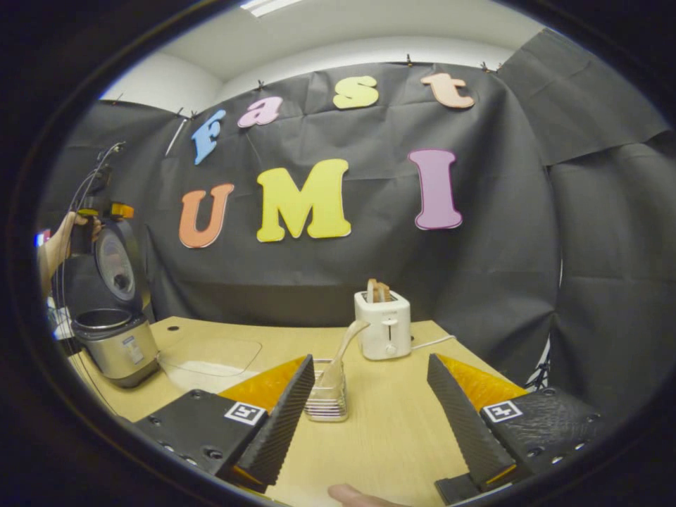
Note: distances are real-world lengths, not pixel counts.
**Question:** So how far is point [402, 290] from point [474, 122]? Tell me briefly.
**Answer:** Around 778 millimetres.

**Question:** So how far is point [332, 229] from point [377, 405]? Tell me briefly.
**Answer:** Around 603 millimetres.

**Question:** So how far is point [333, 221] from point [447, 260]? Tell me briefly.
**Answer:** Around 405 millimetres.

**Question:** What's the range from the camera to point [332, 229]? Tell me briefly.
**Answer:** Estimated at 772 millimetres.

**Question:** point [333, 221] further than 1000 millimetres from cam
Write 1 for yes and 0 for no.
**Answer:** 0

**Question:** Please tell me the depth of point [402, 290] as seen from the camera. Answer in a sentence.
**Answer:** That's 738 millimetres.

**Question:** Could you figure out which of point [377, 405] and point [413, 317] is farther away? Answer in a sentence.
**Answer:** Point [413, 317], it's more distant.

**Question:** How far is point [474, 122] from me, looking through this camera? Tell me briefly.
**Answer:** About 638 millimetres from the camera.

